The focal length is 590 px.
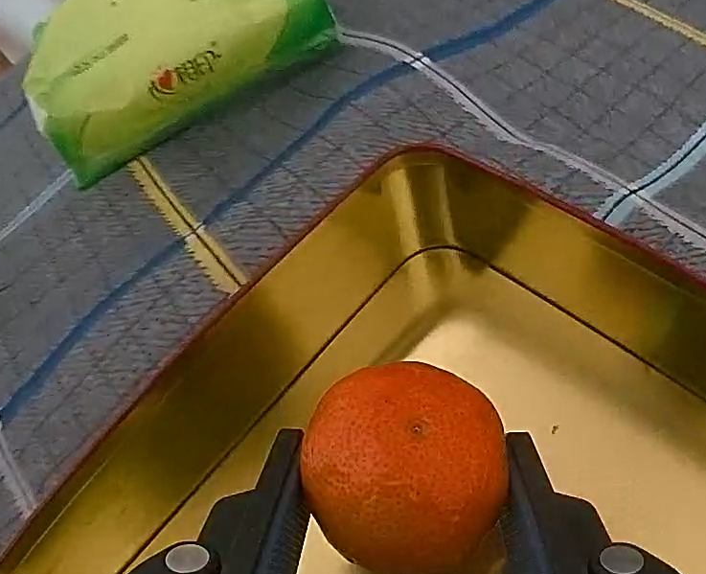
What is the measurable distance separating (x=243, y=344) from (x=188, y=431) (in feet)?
0.090

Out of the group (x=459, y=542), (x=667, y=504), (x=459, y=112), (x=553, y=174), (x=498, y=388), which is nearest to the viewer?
(x=459, y=542)

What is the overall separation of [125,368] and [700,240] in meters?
0.187

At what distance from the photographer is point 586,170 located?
0.184 metres

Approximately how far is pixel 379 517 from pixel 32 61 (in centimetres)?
23.5

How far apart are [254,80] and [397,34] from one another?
66 millimetres

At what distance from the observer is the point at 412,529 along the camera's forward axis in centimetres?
9.4

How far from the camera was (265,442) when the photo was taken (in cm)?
16.3

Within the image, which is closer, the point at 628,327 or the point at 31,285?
the point at 628,327

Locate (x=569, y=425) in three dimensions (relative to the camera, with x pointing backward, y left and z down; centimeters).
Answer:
(-14.7, -5.8, 3.7)

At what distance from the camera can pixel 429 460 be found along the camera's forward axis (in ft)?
0.320

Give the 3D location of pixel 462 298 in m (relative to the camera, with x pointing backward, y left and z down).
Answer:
(-0.173, -0.032, 0.003)

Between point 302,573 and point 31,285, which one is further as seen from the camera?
point 31,285

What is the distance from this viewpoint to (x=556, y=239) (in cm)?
13.4

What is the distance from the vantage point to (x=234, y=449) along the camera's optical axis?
0.164 meters

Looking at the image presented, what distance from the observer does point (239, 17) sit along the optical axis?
219 millimetres

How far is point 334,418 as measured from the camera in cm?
10.7

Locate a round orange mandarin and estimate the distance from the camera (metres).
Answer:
(404, 467), 0.097 metres
